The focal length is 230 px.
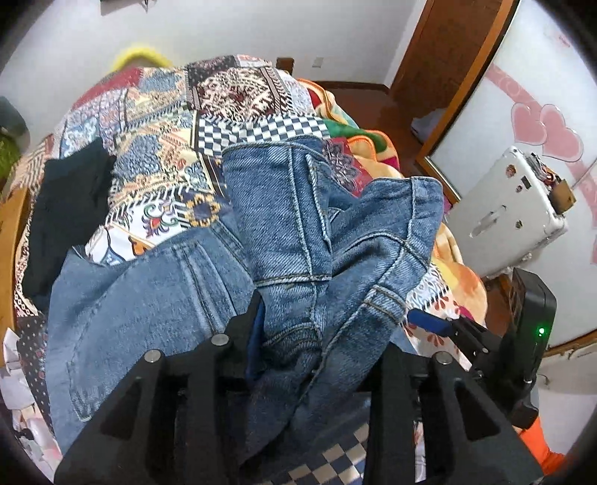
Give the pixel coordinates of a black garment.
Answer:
(68, 208)

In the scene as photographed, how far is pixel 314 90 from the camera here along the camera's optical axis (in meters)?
0.44

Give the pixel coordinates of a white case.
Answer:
[512, 208]

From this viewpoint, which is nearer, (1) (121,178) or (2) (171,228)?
(2) (171,228)

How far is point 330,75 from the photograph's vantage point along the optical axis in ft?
5.12

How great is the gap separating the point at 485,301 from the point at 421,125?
157.2 cm

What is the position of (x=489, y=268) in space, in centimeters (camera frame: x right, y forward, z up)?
(82.8, 73.5, -11.7)

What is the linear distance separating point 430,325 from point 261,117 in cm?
44.6

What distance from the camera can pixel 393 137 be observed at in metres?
1.42

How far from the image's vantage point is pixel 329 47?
129.0 cm

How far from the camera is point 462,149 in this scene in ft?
3.24

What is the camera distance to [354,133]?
1.306 feet

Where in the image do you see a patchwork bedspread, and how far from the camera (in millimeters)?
(157, 131), 307 millimeters

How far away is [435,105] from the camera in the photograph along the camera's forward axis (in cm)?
144.6

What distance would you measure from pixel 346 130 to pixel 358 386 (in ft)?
1.41

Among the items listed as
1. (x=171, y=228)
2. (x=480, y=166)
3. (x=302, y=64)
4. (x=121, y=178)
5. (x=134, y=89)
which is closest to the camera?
(x=171, y=228)

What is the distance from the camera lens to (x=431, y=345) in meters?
0.24

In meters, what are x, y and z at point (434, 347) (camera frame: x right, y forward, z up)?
(0.178, 0.237, -0.139)

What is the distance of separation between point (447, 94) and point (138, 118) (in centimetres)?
203.9

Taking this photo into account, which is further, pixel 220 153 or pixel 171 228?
pixel 220 153
